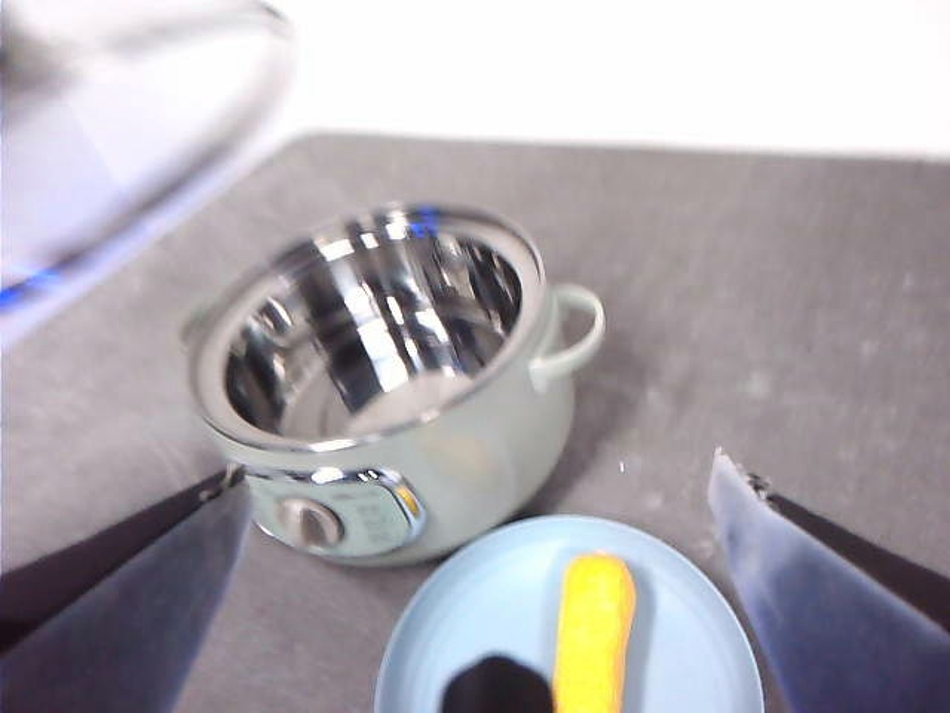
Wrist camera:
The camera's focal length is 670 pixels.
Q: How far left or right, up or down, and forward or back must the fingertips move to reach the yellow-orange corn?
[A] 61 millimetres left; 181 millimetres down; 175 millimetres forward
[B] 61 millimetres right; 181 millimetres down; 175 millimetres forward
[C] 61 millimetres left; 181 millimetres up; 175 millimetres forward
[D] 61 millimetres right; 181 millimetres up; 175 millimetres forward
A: [B] 61 millimetres right; 181 millimetres down; 175 millimetres forward
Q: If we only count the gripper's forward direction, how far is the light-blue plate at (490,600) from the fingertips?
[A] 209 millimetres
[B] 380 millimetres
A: [A] 209 millimetres
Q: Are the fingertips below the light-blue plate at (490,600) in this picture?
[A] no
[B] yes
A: [A] no
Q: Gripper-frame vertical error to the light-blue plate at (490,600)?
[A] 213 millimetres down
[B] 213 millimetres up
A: [A] 213 millimetres down
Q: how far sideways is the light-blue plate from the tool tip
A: 3 millimetres right
